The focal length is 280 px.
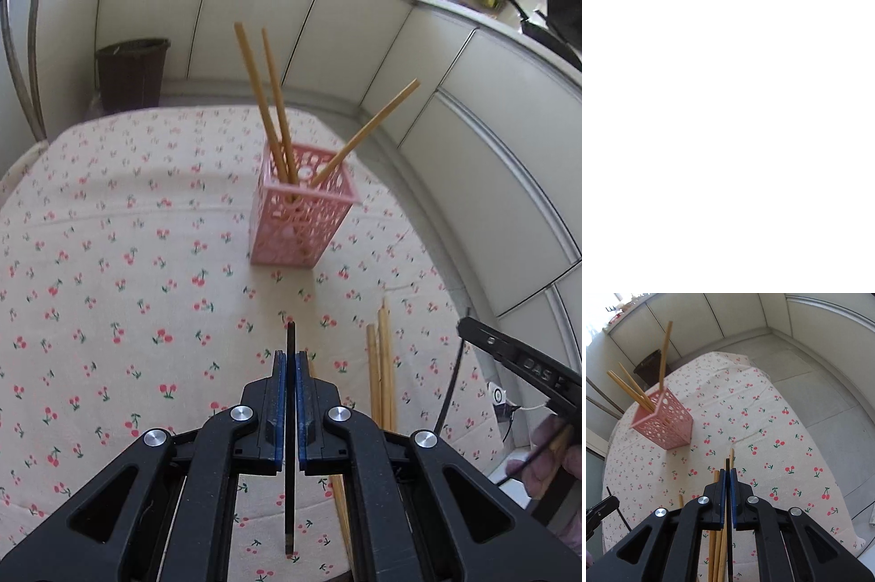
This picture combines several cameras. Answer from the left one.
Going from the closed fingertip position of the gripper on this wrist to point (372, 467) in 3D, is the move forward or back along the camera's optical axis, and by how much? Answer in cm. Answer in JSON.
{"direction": "back", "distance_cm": 7.7}

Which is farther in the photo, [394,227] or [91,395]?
[394,227]

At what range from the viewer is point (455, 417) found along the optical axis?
0.821 ft

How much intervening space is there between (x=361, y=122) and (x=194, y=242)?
127.4 centimetres

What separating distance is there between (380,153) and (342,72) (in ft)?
1.397

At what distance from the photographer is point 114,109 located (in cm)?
60.9

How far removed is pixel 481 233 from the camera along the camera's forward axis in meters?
0.664

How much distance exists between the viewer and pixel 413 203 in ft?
3.018

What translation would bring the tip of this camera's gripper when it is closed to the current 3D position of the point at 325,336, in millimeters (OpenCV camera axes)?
(32, 7, 126)

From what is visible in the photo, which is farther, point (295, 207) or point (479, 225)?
point (479, 225)

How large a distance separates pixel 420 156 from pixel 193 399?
3.346 ft

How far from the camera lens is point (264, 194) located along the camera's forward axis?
19.4 cm

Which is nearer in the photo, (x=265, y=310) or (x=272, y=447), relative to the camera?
(x=272, y=447)

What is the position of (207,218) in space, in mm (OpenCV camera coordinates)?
(-91, -78, 282)

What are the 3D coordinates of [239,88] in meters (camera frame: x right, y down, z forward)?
(-0.219, -0.859, 0.935)

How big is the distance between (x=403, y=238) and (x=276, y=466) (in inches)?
14.35

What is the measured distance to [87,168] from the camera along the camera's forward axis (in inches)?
10.43

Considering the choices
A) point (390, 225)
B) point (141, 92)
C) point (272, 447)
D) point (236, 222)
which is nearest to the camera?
point (272, 447)

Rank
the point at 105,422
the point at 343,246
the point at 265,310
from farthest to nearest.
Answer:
1. the point at 343,246
2. the point at 265,310
3. the point at 105,422

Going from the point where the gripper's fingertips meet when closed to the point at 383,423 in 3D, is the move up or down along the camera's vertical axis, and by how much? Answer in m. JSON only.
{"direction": "down", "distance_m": 0.086}

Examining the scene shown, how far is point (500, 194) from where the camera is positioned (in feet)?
1.887

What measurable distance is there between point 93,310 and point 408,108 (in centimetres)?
114.3

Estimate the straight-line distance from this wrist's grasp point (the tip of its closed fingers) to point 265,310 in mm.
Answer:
124

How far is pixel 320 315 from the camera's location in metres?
0.265

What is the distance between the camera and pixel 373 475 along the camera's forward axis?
50 millimetres

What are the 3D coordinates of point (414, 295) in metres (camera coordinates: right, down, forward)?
(0.152, 0.005, 0.317)

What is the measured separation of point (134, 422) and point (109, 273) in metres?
0.137
